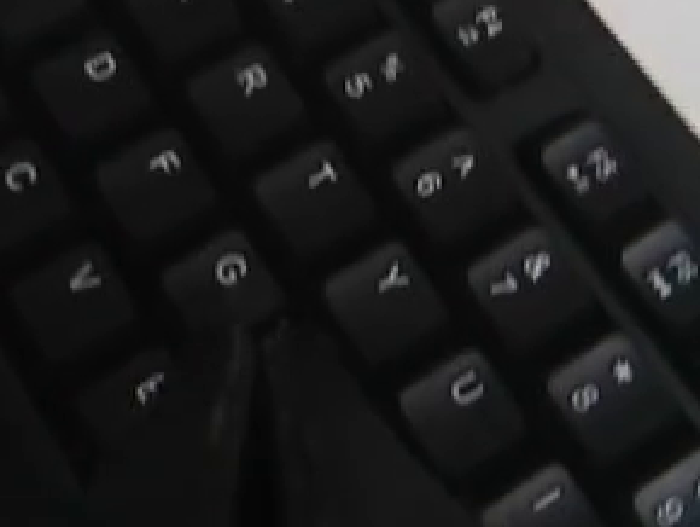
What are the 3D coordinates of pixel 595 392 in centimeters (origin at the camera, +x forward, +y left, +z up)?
(17.6, -3.4, -1.8)

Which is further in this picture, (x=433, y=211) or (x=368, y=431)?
(x=433, y=211)

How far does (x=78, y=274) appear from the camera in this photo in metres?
0.171

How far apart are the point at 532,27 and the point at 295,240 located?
53 millimetres

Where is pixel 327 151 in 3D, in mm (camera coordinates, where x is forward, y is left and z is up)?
(180, 3, 17)

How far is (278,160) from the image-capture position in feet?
0.589

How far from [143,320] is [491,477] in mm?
53

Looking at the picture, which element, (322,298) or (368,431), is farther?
(322,298)

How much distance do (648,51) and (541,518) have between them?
92mm

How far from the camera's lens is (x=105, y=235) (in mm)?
174

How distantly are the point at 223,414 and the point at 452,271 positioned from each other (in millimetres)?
88

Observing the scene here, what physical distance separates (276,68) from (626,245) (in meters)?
0.059

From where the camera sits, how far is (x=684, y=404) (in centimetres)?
17.9

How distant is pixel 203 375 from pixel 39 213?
7.9 cm

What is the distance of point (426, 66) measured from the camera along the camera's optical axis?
18.8 centimetres

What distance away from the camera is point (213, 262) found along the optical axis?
174 millimetres

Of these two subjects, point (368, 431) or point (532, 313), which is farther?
point (532, 313)

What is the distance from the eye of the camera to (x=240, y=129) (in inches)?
7.06

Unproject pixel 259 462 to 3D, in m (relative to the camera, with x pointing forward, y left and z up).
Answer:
(0.101, 0.008, -0.016)

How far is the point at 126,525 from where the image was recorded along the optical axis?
0.078 m

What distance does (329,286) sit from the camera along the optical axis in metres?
0.175
